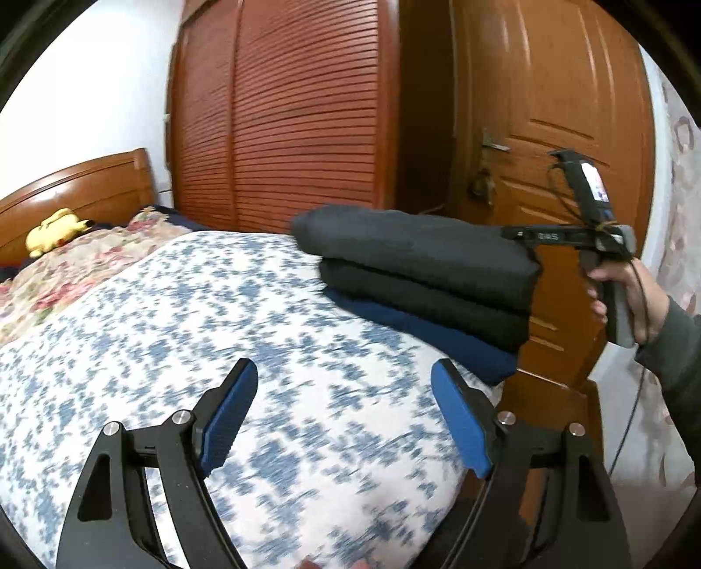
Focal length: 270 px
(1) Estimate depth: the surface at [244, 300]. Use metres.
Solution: 0.530m
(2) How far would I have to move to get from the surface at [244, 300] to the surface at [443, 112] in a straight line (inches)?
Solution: 36.5in
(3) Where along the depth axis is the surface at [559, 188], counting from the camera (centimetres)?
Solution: 75.8cm
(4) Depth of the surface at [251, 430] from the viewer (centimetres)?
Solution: 27.7cm
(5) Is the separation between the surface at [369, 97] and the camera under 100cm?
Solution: yes
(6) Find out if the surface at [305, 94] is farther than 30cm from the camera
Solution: yes
